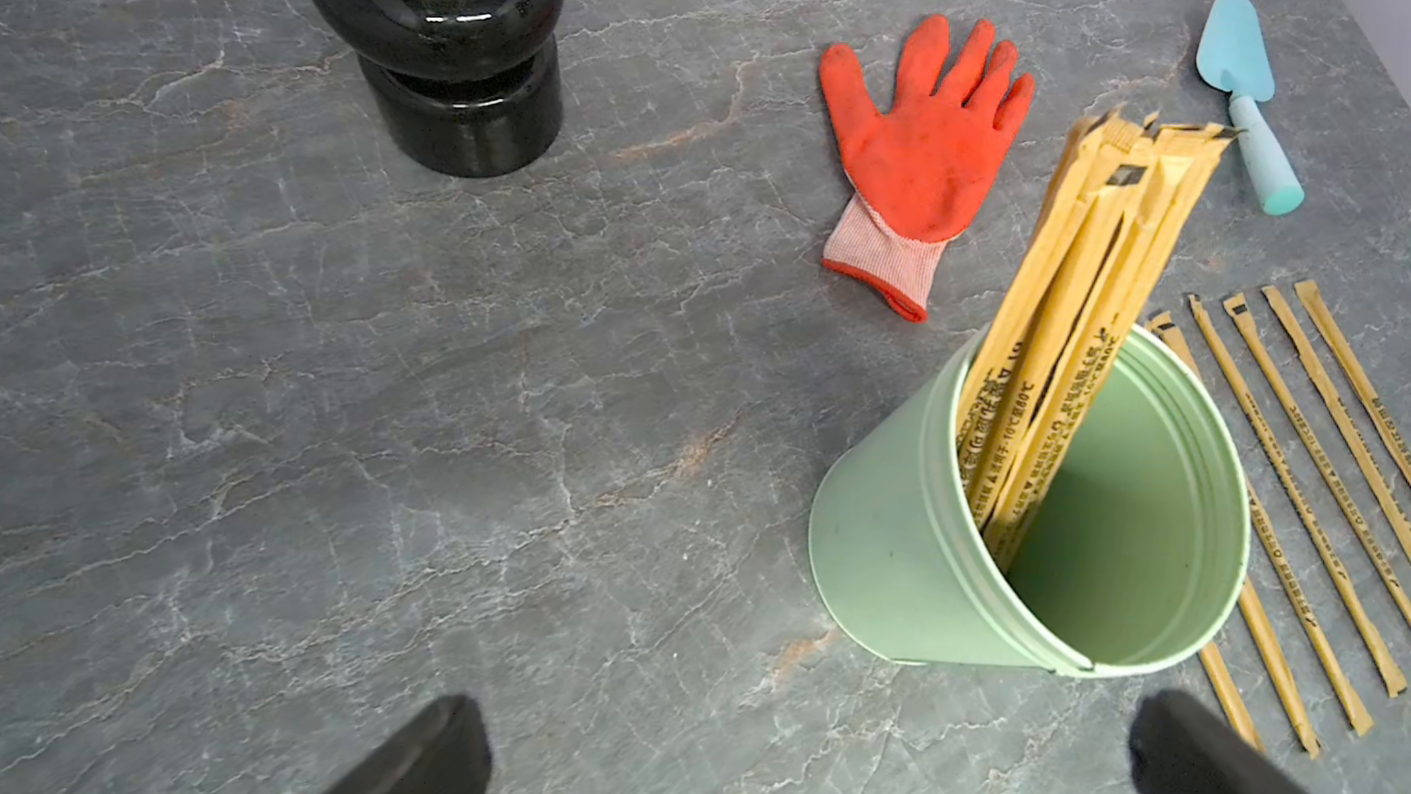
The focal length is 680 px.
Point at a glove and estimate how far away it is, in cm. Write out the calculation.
Position in the image: (925, 152)
Edges: (828, 111), (989, 190)
Span in the image = √((989 - 828)² + (190 - 111)²) = 179 px
Physical span ≈ 11.1 cm
Distance = focal length · physical span / span in the image = 680 · 11.1 / 179 = 42.2 cm
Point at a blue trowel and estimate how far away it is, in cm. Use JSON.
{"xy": [1232, 56], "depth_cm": 54.0}
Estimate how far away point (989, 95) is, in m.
0.46
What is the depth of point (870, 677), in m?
0.32
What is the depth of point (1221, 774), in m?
0.08
